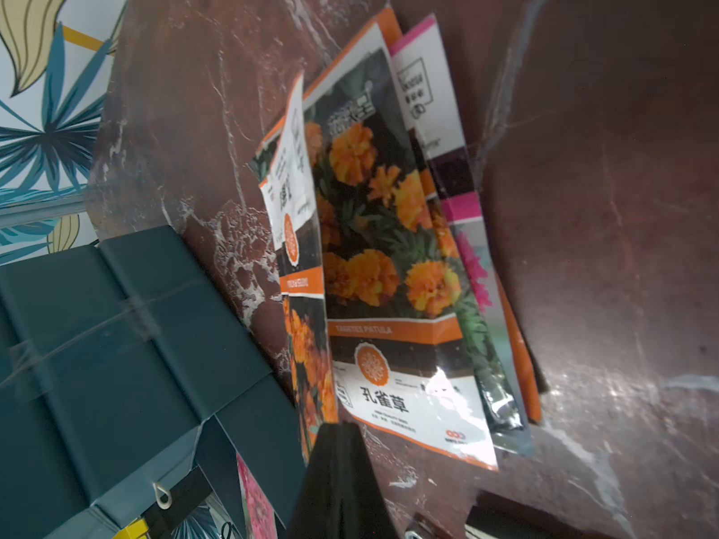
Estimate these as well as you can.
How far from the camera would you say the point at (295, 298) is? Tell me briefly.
The depth of the point at (295, 298) is 0.165 m.

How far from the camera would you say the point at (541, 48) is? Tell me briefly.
The depth of the point at (541, 48) is 0.103 m.

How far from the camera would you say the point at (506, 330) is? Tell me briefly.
The depth of the point at (506, 330) is 0.135 m.

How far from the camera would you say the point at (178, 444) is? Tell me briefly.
The depth of the point at (178, 444) is 0.234 m.

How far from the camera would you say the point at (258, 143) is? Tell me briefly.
The depth of the point at (258, 143) is 0.204 m.

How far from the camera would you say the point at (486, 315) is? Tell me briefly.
The depth of the point at (486, 315) is 0.136 m.

